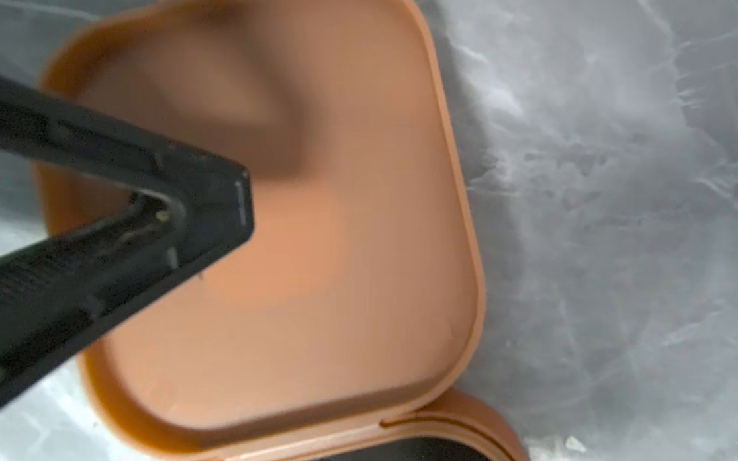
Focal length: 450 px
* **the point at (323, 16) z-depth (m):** 0.12
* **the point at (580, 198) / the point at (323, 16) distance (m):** 0.08
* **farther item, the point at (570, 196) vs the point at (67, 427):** point at (67, 427)
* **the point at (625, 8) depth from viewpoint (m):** 0.11
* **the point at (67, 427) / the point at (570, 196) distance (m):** 0.16
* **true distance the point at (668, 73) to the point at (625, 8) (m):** 0.02
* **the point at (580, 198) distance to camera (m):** 0.11
